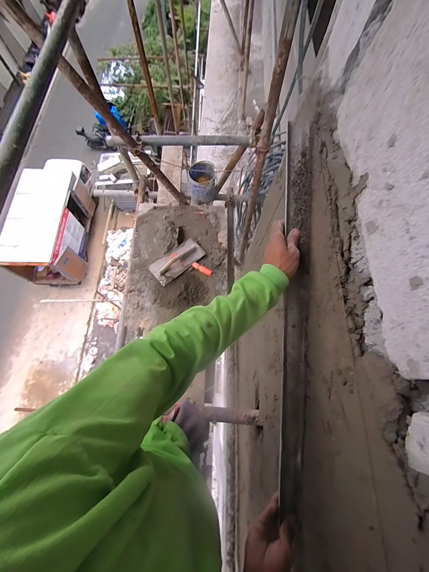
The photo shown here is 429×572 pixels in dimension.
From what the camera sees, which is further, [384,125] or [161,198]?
[161,198]

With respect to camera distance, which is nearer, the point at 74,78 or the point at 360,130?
the point at 360,130

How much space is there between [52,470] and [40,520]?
0.024 meters

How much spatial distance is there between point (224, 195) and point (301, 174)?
51.31 inches

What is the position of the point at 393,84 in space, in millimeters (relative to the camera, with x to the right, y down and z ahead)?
(196, -221, 258)

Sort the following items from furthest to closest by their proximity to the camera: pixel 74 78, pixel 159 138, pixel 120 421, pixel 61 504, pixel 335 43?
pixel 159 138, pixel 74 78, pixel 335 43, pixel 120 421, pixel 61 504

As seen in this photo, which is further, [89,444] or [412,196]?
[412,196]

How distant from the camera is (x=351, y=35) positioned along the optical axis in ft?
1.131

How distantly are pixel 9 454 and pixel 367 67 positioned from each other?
526 millimetres

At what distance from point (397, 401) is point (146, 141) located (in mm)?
1399

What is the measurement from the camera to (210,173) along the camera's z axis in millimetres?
1491

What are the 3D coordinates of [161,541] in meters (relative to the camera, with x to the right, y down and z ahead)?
(-0.043, 0.208, 0.191)

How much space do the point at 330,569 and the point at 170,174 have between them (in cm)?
182.6

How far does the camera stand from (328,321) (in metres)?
0.352

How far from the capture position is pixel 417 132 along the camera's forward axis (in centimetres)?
22.7

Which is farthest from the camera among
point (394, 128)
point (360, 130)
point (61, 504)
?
point (360, 130)

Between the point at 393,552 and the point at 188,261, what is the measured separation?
1.291m

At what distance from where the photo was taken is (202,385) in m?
1.223

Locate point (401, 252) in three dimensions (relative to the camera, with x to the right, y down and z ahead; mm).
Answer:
(194, -35, 243)

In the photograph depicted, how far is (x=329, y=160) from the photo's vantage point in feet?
1.256

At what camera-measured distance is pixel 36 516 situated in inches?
5.00

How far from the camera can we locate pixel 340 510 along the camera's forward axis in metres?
0.312

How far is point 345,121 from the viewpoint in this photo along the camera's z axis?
1.136 ft
